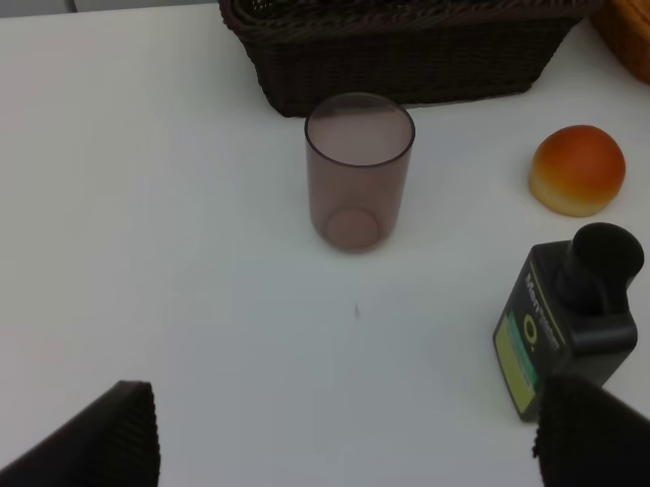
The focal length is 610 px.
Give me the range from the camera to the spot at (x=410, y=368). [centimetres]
approximately 37.7cm

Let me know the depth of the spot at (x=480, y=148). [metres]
approximately 0.498m

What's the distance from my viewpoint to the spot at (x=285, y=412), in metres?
approximately 0.359m

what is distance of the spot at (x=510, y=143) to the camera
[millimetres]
approximately 502mm

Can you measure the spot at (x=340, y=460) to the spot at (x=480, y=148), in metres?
approximately 0.277m

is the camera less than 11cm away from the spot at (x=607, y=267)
no

